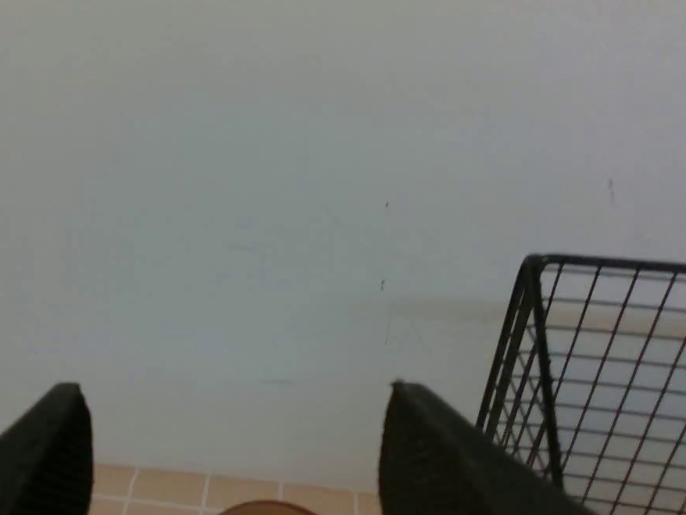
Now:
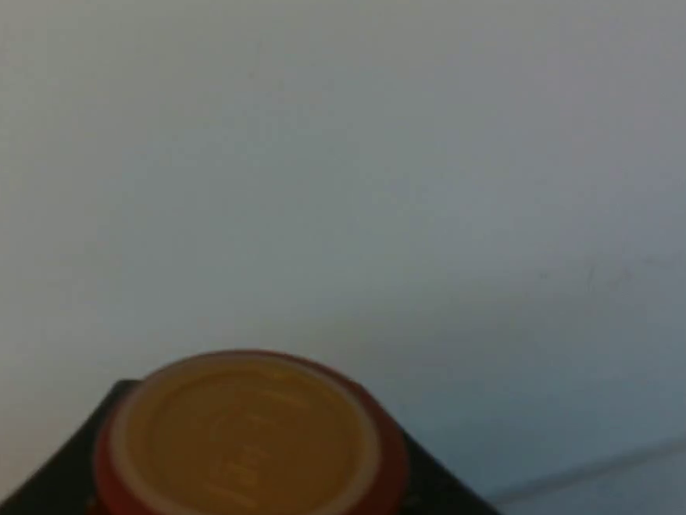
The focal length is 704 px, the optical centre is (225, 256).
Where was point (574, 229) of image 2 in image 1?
out of view
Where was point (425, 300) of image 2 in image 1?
out of view
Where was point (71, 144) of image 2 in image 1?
out of view
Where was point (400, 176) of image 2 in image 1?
out of view
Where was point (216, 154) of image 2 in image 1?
out of view
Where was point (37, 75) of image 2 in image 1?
out of view
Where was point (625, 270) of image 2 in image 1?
out of view
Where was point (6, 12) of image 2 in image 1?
out of view
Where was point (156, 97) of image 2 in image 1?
out of view
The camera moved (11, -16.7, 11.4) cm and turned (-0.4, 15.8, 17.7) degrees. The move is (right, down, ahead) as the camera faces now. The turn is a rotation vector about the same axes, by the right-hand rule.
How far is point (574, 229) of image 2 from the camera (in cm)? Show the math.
In image 1: out of view, so can't triangulate
Depth by eye ≈ 25.9 cm
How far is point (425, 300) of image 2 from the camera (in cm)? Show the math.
In image 1: out of view, so can't triangulate
Depth by eye ≈ 26.0 cm
